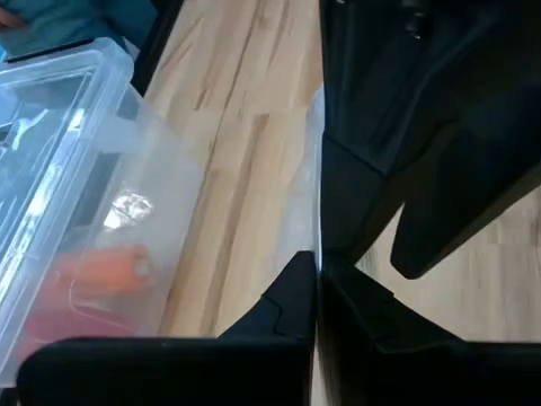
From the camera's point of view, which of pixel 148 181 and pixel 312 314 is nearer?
pixel 312 314

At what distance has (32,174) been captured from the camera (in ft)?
0.82

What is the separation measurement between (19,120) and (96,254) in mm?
130

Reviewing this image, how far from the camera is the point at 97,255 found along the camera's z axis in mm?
275

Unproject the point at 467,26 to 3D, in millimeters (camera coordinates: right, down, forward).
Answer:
(36, -33, 67)

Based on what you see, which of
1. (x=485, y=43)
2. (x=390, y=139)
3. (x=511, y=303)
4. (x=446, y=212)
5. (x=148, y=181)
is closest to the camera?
(x=485, y=43)

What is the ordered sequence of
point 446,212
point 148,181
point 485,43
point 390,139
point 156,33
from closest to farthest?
point 485,43 < point 390,139 < point 446,212 < point 148,181 < point 156,33

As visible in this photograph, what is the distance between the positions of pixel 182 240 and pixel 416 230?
276 mm

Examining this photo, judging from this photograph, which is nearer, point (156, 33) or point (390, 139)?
point (390, 139)

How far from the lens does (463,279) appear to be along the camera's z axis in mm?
256

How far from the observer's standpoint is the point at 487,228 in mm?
265

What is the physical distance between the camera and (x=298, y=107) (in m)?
0.39

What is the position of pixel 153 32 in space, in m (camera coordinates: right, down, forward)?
(-0.176, -0.258, 0.551)

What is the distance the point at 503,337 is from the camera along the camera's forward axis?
0.761ft

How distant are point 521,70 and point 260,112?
35.0 centimetres

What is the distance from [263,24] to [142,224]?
0.32 metres

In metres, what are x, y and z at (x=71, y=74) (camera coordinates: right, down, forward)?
(-0.154, -0.099, 0.282)

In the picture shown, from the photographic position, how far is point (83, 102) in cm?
25.5

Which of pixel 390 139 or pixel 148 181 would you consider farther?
pixel 148 181

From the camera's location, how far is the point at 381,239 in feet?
0.96

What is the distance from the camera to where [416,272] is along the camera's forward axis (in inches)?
5.01

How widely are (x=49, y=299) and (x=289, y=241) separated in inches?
7.26
